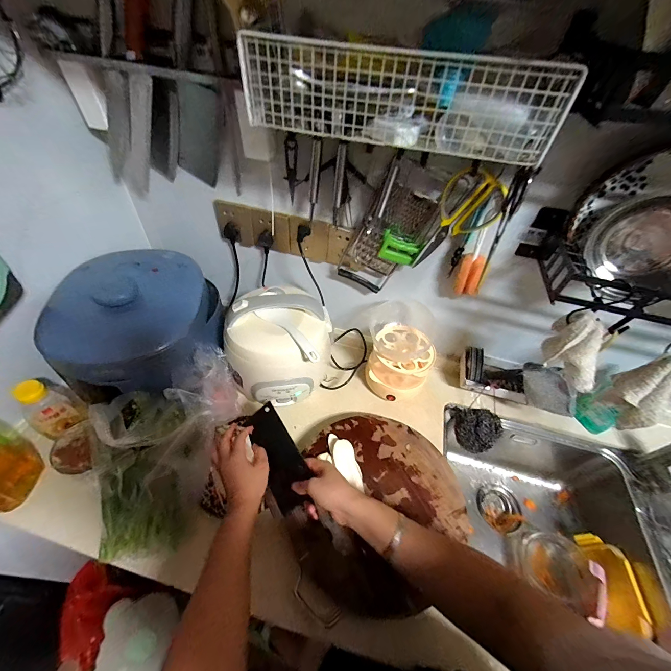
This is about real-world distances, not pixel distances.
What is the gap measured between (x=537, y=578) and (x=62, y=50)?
1306 millimetres

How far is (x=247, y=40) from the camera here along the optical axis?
331mm

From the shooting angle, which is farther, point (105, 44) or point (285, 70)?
point (105, 44)

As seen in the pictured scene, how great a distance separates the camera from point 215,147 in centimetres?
57.4

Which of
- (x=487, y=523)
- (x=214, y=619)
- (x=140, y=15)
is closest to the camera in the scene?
(x=214, y=619)

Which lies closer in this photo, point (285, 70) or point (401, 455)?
point (285, 70)

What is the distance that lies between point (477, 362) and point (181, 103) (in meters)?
0.776

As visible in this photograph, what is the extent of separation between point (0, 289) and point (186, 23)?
1.653ft

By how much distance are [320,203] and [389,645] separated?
0.737 m

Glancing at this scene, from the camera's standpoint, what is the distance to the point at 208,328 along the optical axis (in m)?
0.625

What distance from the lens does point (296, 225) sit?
63.9 centimetres

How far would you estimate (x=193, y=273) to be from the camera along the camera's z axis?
0.646 m

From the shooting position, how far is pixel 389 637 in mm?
448

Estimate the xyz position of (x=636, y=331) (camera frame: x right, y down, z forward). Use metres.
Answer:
(0.596, -0.009, 0.601)

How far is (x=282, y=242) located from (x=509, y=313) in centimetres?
51.8

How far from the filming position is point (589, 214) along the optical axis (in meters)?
0.460

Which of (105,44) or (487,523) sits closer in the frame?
(105,44)

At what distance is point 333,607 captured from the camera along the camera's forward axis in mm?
468

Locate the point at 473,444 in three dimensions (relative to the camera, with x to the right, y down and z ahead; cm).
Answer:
(31.9, 25.2, 70.1)

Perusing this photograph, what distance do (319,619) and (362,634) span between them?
0.221ft

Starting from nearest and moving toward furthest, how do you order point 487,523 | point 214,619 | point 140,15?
point 214,619 < point 140,15 < point 487,523

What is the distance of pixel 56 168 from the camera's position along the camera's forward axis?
1.863ft

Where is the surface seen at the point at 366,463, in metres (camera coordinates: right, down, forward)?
(0.061, 0.250, 0.594)
